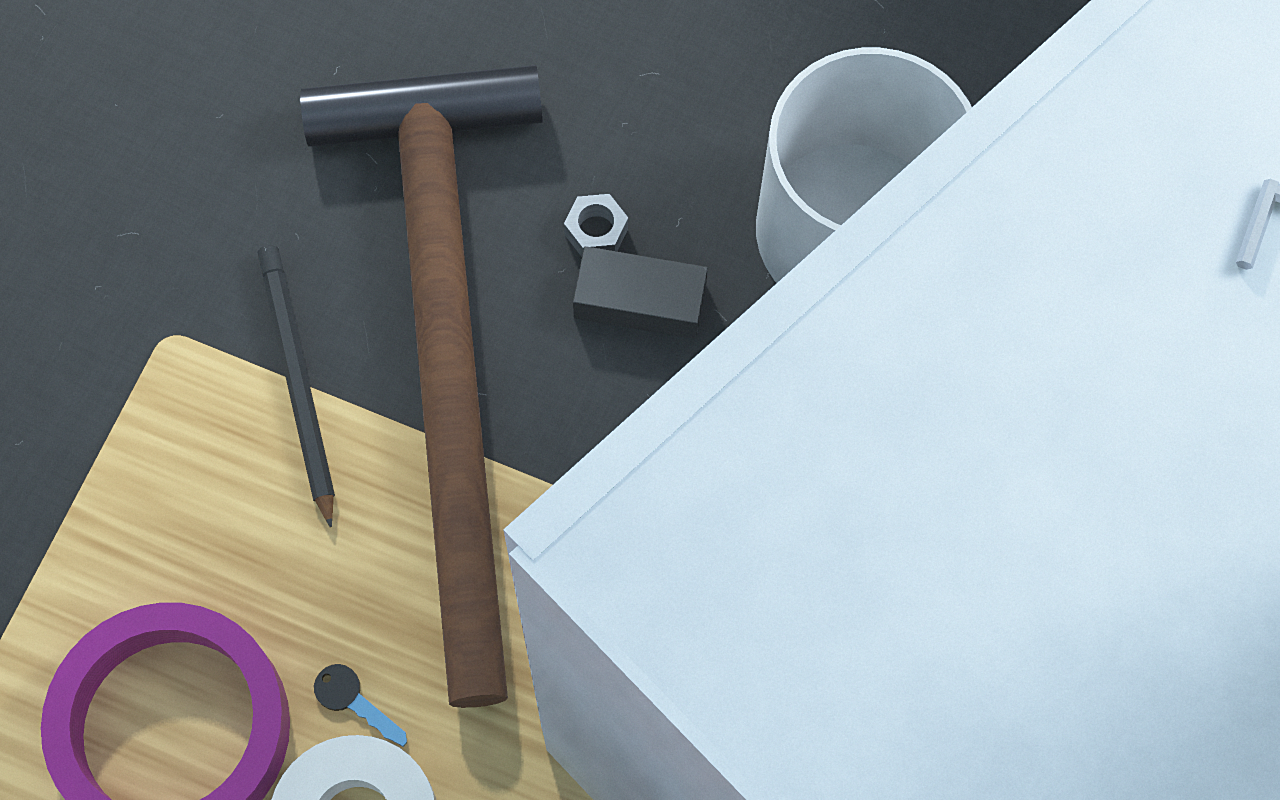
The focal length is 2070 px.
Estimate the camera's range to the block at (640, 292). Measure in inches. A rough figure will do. 37
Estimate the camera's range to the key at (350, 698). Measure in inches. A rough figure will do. 35
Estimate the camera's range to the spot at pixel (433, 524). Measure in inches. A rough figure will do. 35
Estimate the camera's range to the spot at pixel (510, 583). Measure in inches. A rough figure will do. 36
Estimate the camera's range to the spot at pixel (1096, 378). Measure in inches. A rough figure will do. 24
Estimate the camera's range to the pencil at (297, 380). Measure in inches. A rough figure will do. 36
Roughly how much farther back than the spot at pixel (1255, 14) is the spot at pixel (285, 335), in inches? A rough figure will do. 12
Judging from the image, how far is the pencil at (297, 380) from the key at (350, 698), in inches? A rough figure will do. 6
